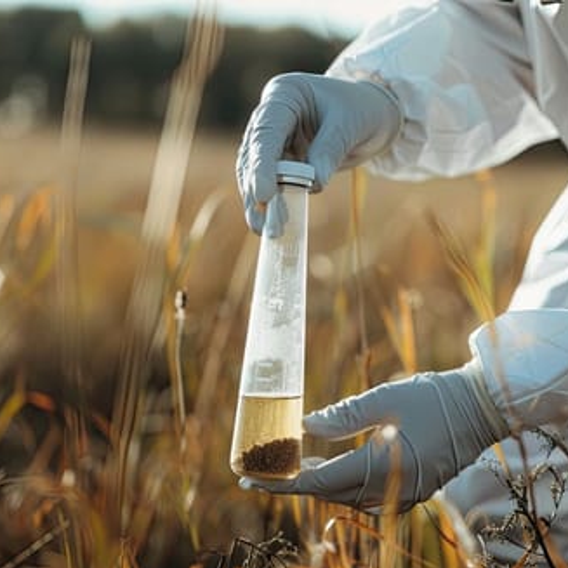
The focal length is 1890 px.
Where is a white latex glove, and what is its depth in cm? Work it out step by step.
Location: (402, 452)
Edges: (245, 487), (488, 403)
Apparent span = sqrt((488 - 245)^2 + (487 - 403)^2) = 257 px
True span: about 18.0 cm
Distance = focal length * true span / apparent span = 1890 * 18.0 / 257 = 132.4 cm
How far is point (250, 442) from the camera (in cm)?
131.5
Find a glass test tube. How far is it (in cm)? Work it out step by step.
Location: (275, 337)
Edges: (261, 476), (292, 164)
Apparent span = sqrt((292 - 261)^2 + (476 - 164)^2) = 314 px
True span: about 22.0 cm
Distance = focal length * true span / apparent span = 1890 * 22.0 / 314 = 132.4 cm
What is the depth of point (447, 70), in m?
1.60
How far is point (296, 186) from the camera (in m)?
1.33
